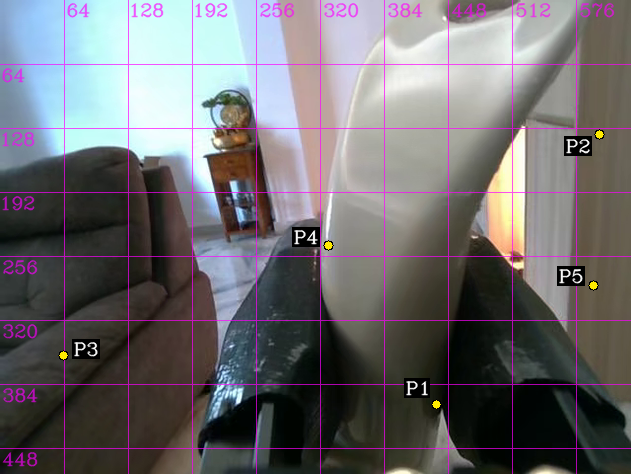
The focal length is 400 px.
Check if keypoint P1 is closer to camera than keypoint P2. yes
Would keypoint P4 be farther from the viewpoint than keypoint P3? no
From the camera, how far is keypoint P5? 102.0cm
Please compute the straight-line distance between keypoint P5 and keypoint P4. 120.4cm
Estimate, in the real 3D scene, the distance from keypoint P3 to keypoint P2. 127.5cm
